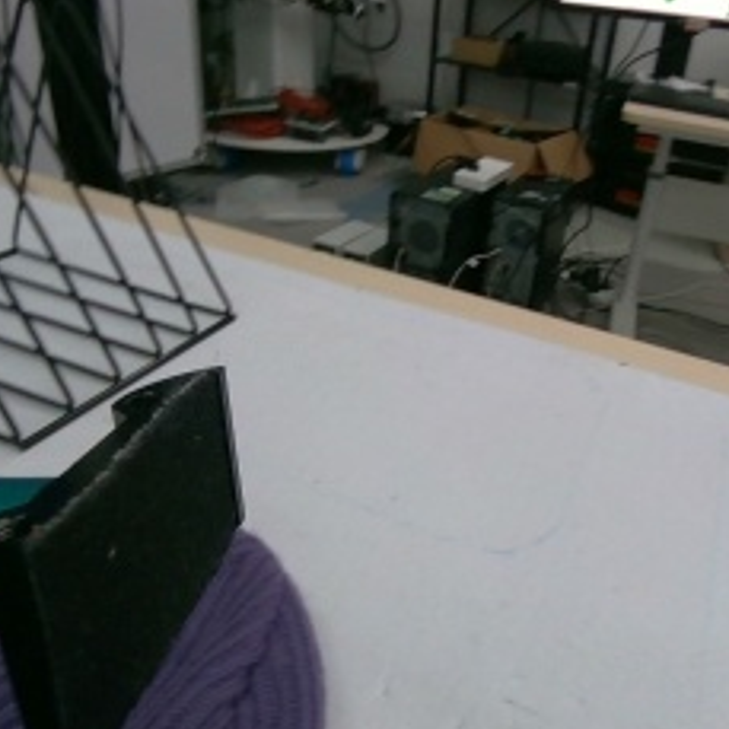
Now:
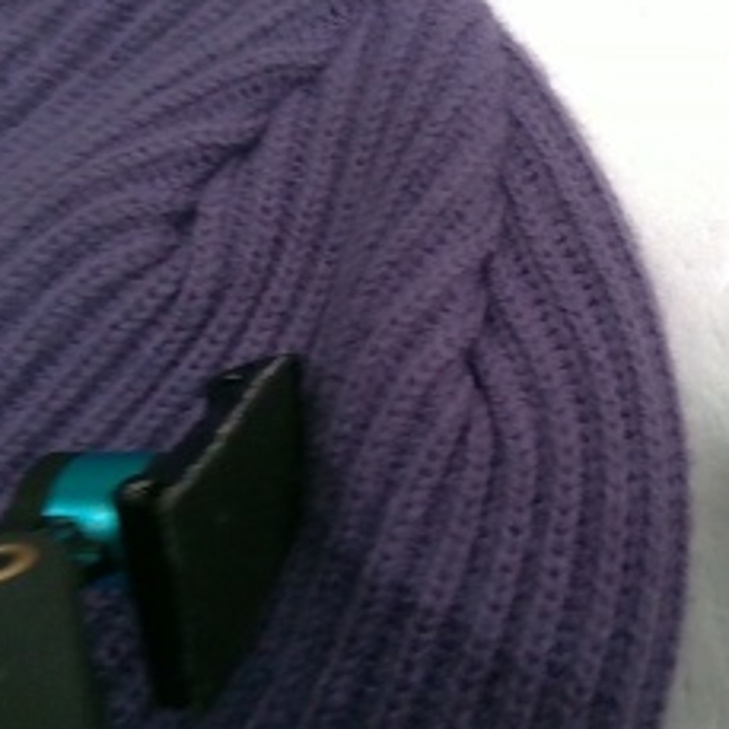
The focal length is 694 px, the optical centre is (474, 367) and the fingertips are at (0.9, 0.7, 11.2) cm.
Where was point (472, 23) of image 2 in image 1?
[273, 572]
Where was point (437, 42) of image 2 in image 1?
[257, 578]
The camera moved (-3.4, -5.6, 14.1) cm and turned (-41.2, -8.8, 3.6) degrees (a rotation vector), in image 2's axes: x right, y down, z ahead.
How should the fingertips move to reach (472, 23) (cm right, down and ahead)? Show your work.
Match in image 1: (273, 572)
Lens distortion: small
Without the rotation = (273, 572) rotated by (41.2, 8.8, -3.6) degrees = (379, 58)
Parallax in x = 379 - 472 = -93 px
Pixels from centre = 379 - 474 = -95 px
Depth = (focal length * move right - pixels from centre * move ahead) / parallax = (694 * (-3.4) - (-95) * 14.1) / (-93) = (-2359.6 - (-1339.5)) / (-93) = -1020.1 / (-93) = 11.0 cm
Right of the camera = (x - centre x) * depth / focal length = (472 - 474) * 11.0 / 694 = 0.0 cm
Down from the camera = (y - centre y) * depth / focal length = (23 - 367) * 11.0 / 694 = -5.5 cm
Offset = (right, down, depth) - fingertips = (0.0, -5.5, 11.0) - (0.9, 0.7, 11.2) = (-0.9, -6.2, -0.2) cm
Would the fingertips close on that exact spot? no
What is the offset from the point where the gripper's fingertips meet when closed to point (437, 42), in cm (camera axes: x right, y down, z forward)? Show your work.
Match in image 1: (257, 578)
Lens distortion: small
Without the rotation = (257, 578) rotated by (41.2, 8.8, -3.6) degrees = (364, 65)
Parallax in x = 364 - 437 = -73 px
Pixels from centre = 364 - 474 = -110 px
Depth = (focal length * move right - pixels from centre * move ahead) / parallax = (694 * (-3.4) - (-110) * 14.1) / (-73) = (-2359.6 - (-1551)) / (-73) = -808.6 / (-73) = 11.1 cm
Right of the camera = (x - centre x) * depth / focal length = (437 - 474) * 11.1 / 694 = -0.6 cm
Down from the camera = (y - centre y) * depth / focal length = (42 - 367) * 11.1 / 694 = -5.2 cm
Offset = (right, down, depth) - fingertips = (-0.6, -5.2, 11.1) - (0.9, 0.7, 11.2) = (-1.5, -5.9, -0.1) cm
Would the fingertips close on that exact spot? no
